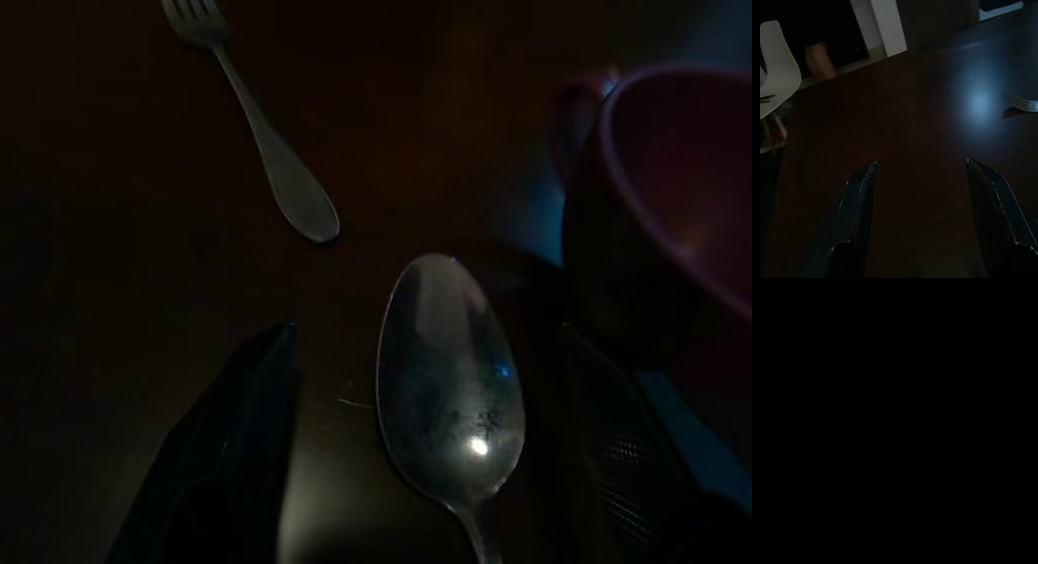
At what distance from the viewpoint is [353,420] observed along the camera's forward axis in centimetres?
13.1

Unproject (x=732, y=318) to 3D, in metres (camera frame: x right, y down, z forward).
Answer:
(0.064, 0.008, 0.086)

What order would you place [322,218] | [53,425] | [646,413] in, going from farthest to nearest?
[322,218]
[53,425]
[646,413]

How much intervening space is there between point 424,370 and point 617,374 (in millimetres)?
70

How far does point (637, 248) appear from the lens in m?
0.10

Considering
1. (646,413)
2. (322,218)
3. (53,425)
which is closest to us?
(646,413)

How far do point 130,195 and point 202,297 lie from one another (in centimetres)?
4.6

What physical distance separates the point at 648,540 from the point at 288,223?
124 mm

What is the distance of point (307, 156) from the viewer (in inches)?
6.81

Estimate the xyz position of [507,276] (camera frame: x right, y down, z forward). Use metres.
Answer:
(0.041, 0.001, 0.151)

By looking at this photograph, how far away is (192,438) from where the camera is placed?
72 mm

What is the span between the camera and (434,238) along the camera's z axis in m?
0.16

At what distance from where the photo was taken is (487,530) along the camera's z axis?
0.349 feet

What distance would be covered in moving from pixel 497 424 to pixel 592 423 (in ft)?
0.10

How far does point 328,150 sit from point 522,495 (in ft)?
0.42

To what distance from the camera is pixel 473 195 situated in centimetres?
17.2

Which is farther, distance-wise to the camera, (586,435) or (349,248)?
(349,248)

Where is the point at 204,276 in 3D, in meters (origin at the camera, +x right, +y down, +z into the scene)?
(-0.051, 0.001, 0.141)

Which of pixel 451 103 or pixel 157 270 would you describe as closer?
pixel 157 270

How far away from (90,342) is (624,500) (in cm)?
12.8

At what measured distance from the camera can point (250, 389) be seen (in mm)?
80

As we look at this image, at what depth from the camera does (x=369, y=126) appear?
18.6 centimetres
